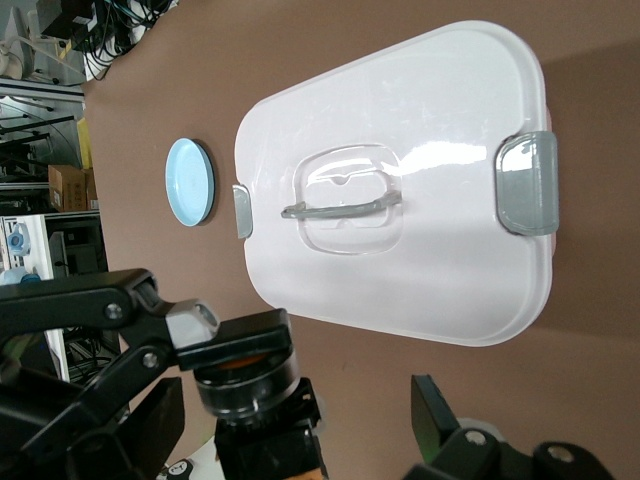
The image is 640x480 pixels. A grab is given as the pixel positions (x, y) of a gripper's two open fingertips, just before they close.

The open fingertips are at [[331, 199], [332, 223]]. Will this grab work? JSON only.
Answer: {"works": true}

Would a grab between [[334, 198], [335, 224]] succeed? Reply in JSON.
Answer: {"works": true}

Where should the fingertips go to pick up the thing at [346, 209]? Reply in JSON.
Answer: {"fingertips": [[332, 195], [335, 227]]}

